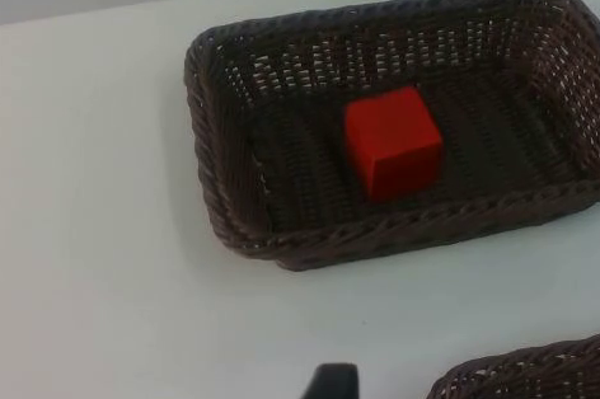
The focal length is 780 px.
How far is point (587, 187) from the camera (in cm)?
47.9
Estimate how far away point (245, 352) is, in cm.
47.8
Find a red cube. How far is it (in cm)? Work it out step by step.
Pixel: (393, 136)
Edges: (379, 96), (409, 192)
Size in the image = √((409 − 379)² + (192 − 96)²) = 101 px
True size ≈ 6.7 cm
Distance from the camera = focal length × true size / size in the image = 780 × 6.7 / 101 = 51.7 cm
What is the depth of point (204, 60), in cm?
52.2
